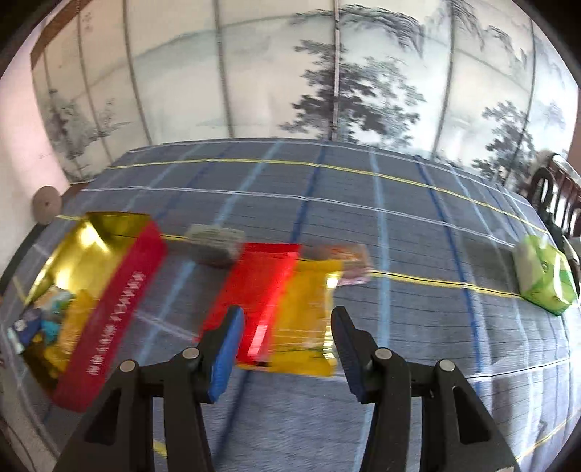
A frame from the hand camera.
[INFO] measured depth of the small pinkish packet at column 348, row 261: 20 cm
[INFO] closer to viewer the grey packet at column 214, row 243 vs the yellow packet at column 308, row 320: the yellow packet
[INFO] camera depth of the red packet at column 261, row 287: 18 cm
